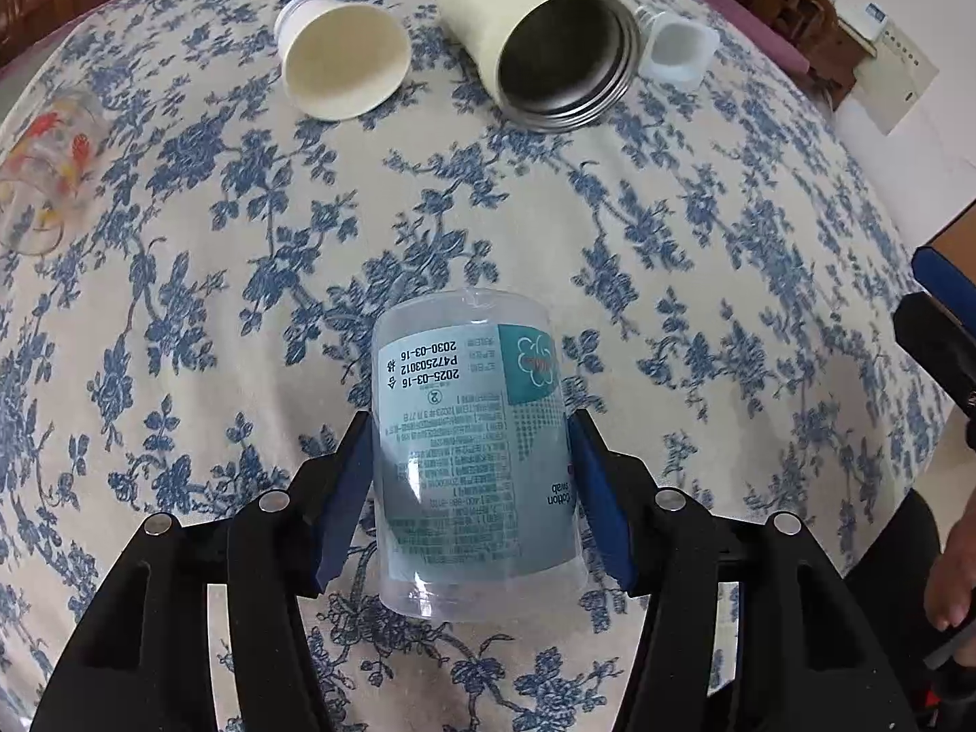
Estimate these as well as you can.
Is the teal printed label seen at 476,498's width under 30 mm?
No.
